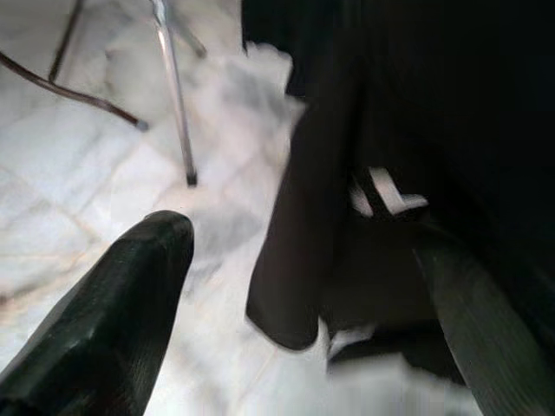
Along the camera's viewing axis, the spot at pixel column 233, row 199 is 85.2 cm out.
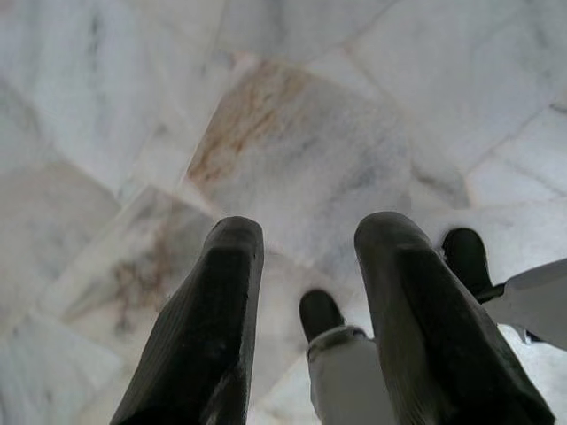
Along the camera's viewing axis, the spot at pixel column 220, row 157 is 65.4 cm out.
